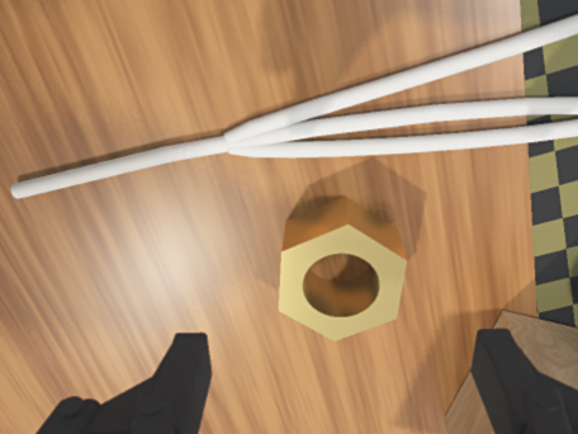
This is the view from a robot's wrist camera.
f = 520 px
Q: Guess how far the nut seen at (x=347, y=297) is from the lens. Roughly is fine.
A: 176 mm from the camera.
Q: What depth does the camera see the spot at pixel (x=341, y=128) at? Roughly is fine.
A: It's roughly 155 mm from the lens.
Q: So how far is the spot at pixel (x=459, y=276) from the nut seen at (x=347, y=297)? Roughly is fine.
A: It comes to 42 mm.
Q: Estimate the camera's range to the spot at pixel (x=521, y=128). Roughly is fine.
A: Roughly 153 mm.
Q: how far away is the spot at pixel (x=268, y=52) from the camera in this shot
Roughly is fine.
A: Depth: 150 mm.
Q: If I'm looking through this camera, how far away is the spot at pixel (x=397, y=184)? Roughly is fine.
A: I'd say 167 mm.
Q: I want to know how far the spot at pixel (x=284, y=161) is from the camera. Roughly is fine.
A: 166 mm.
